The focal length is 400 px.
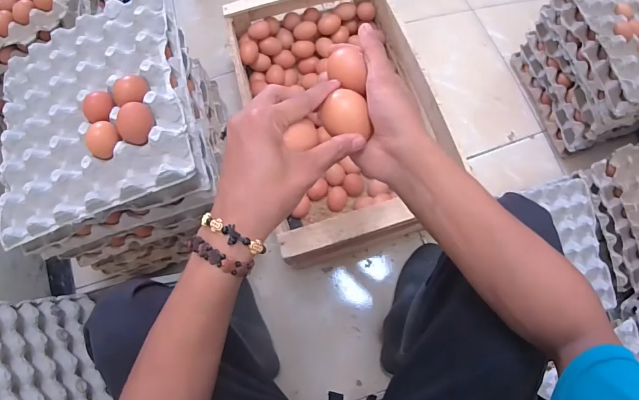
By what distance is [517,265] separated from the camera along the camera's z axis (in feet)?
0.98

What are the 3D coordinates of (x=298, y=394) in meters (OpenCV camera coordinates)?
(-0.048, 0.403, 0.764)

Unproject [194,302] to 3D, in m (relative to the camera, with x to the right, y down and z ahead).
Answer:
(-0.091, 0.074, 0.275)

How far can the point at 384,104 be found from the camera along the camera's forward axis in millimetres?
314

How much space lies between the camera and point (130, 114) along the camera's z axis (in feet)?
1.33

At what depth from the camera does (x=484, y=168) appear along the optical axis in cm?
84.6

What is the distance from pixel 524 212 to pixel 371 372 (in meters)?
0.51

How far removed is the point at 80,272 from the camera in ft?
2.77

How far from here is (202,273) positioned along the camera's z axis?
27.8 centimetres

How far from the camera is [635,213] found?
2.060 feet

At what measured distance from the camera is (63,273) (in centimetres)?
81.3

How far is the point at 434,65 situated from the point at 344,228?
57.1cm

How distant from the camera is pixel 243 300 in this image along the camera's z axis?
29.89 inches

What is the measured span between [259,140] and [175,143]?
0.601ft

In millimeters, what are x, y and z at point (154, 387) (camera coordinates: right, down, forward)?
(-127, 144, 265)
